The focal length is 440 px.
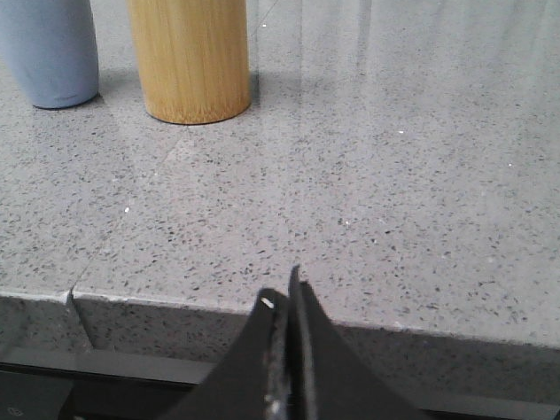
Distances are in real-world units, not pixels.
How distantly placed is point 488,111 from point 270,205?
19.3 centimetres

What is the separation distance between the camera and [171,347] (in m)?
0.192

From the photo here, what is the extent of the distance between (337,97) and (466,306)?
21.8 centimetres

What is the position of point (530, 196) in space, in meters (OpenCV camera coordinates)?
(0.133, -0.007, 0.234)

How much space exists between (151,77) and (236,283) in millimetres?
180

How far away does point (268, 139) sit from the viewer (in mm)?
293

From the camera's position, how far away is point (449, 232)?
211 mm

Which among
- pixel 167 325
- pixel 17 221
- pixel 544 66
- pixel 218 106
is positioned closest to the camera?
pixel 167 325

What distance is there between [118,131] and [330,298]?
205 millimetres

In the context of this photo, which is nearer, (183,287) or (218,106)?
(183,287)

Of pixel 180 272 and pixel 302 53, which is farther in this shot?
pixel 302 53

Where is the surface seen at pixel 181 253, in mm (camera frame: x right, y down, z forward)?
(-46, 20, 203)

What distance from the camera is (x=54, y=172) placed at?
264 millimetres

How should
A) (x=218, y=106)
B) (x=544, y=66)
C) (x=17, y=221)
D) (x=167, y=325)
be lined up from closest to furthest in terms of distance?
1. (x=167, y=325)
2. (x=17, y=221)
3. (x=218, y=106)
4. (x=544, y=66)

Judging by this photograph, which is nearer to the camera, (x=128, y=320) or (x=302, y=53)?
(x=128, y=320)

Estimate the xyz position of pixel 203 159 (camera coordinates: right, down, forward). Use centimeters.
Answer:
(-4.8, -3.2, 27.4)

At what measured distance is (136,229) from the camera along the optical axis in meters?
0.219

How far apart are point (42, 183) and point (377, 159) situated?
19.8 cm

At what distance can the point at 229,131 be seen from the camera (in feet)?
0.996

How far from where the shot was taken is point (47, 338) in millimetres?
198

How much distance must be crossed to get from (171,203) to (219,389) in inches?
6.92

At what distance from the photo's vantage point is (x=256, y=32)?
1.672 feet

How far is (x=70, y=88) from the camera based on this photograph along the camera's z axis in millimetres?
329
